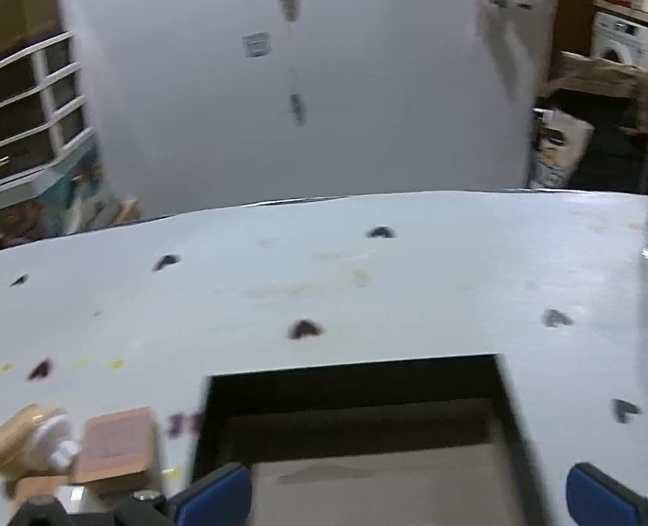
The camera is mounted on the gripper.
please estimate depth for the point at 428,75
43.4 in.
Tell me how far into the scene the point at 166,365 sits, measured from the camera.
17.1 in.
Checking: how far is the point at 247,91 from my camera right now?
45.3 in.
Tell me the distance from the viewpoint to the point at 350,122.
46.7 in.
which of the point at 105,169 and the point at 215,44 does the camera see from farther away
The point at 105,169.
